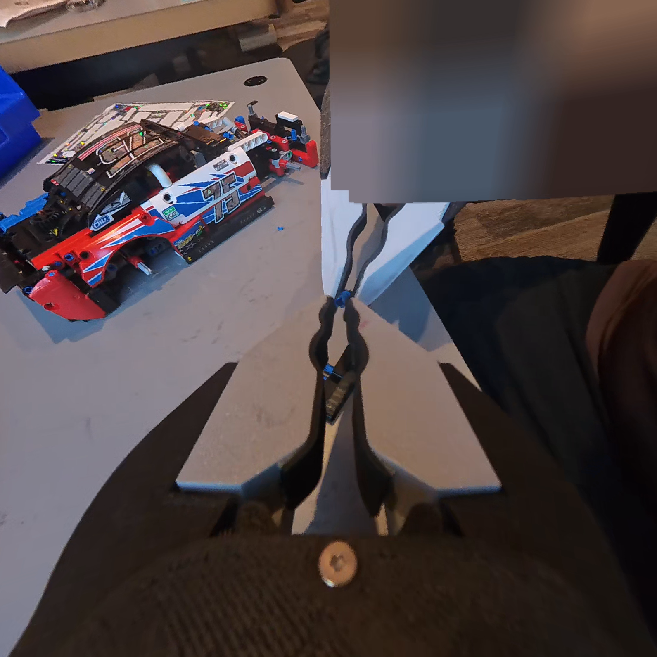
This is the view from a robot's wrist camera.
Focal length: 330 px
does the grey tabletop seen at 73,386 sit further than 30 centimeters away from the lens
No
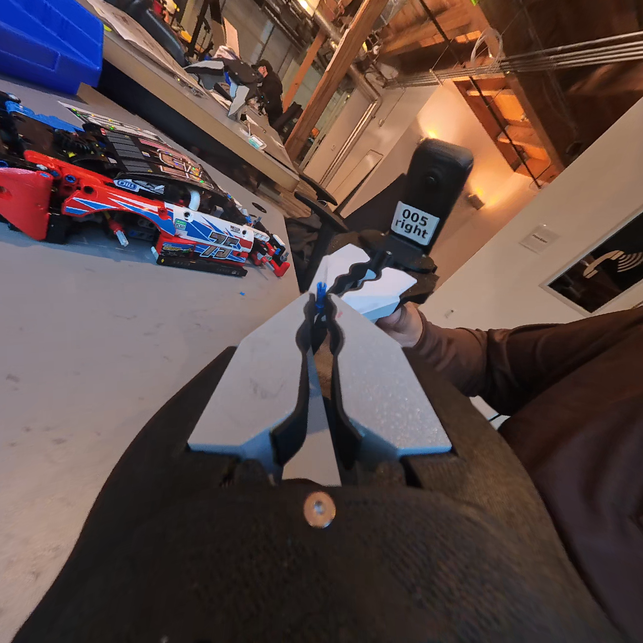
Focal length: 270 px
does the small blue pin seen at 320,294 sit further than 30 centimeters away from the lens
No
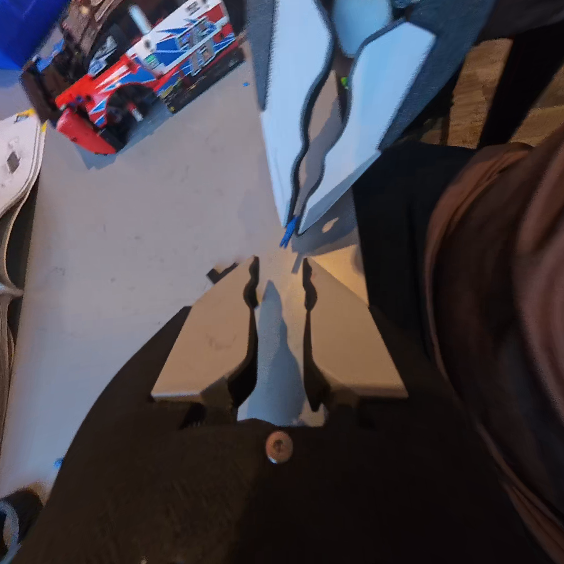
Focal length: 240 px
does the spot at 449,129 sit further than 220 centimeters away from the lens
No
